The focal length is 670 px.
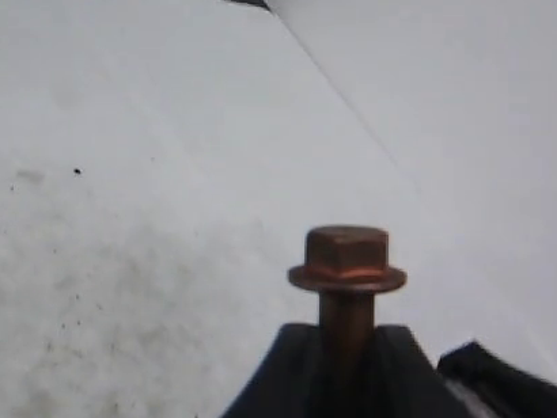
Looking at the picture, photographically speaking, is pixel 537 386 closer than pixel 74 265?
Yes

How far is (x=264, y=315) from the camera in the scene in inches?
17.01

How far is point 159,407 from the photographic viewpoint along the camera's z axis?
1.084 ft

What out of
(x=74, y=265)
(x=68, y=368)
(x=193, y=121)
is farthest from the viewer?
(x=193, y=121)

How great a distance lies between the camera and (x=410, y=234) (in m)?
0.687

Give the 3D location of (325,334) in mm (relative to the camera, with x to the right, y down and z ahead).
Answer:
(8, 21, 114)

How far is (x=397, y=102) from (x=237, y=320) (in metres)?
0.449

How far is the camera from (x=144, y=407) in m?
0.324

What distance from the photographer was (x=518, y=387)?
216 millimetres

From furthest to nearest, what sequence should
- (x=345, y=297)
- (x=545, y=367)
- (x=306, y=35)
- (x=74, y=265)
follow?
(x=306, y=35)
(x=545, y=367)
(x=74, y=265)
(x=345, y=297)

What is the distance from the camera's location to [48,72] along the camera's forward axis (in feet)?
1.471

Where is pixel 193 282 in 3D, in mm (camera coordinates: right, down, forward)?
(-50, 44, 406)

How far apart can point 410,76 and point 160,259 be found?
467 millimetres

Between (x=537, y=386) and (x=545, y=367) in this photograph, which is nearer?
(x=537, y=386)

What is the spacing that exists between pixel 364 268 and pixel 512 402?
0.436 ft

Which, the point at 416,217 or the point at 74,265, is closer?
the point at 74,265

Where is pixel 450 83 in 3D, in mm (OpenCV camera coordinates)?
(193, -141, 738)

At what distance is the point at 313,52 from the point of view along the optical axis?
2.783ft

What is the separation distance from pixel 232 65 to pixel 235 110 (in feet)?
0.267

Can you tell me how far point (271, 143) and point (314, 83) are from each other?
0.706ft

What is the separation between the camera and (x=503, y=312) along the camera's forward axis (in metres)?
0.715

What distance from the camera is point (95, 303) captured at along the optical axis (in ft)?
1.136

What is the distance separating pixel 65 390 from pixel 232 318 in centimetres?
12.5
